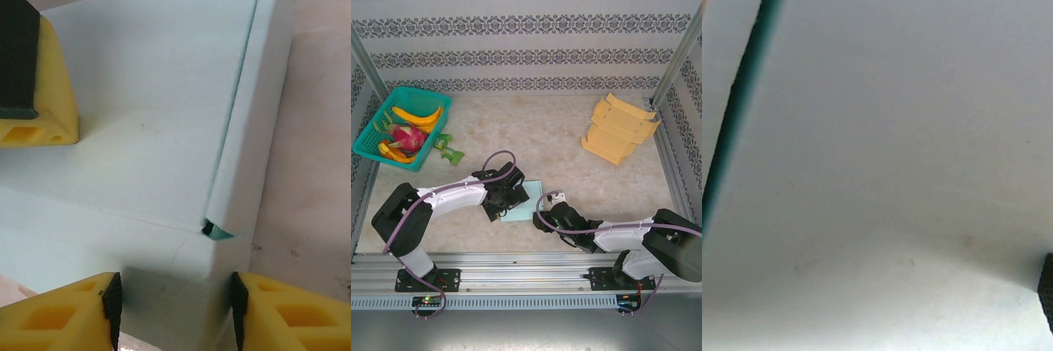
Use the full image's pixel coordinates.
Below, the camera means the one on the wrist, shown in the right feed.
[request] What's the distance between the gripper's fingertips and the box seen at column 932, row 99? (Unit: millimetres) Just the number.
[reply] 45
